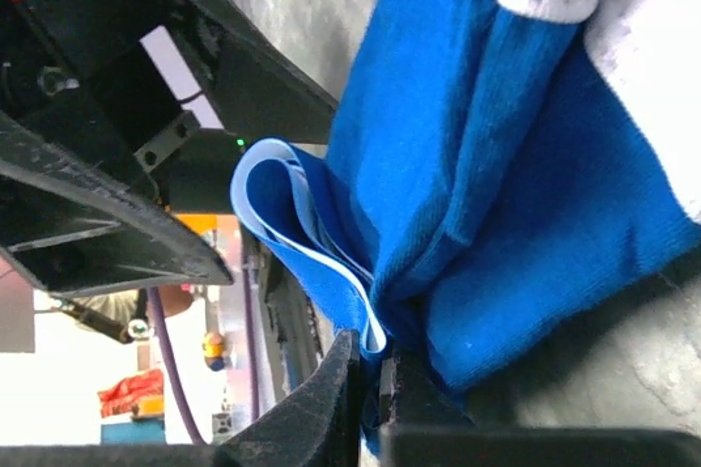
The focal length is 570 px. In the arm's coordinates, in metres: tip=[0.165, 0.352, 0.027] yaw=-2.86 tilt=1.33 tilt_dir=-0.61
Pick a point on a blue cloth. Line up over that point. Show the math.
Blue cloth: pixel (481, 212)
Spot straight below the gripper: (437, 343)
Gap right in the picture ≈ 0.058 m
Gap up in the picture ≈ 0.030 m
Picture right, in the arm's axes = (cos(yaw), sin(yaw)) = (cos(-2.86), sin(-2.86)) = (-0.961, -0.278)
Picture up, in the arm's axes = (-sin(yaw), cos(yaw)) = (0.278, -0.961)
Move = gap right * picture right + gap up * picture up = 0.058 * (-0.961, -0.278) + 0.030 * (0.278, -0.961) = (-0.047, -0.045) m
Target = tip + move = (0.165, 0.352) + (-0.047, -0.045) = (0.118, 0.307) m
Distance to move = sqrt((-0.047)^2 + (-0.045)^2) = 0.065 m
Lined up before the move (within 0.02 m)? 0.065 >= 0.02, so no
